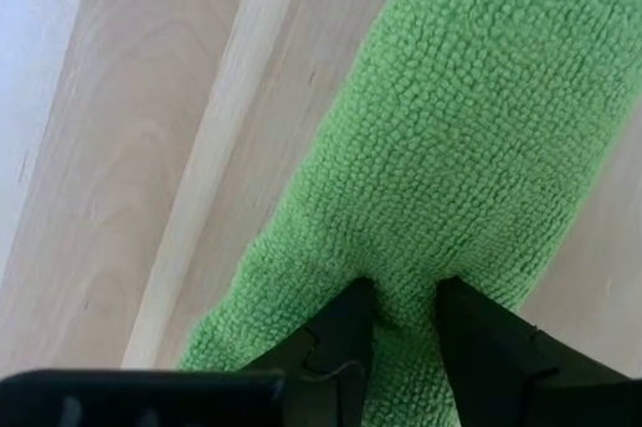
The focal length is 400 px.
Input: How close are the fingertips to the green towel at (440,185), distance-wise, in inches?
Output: 1.3 in
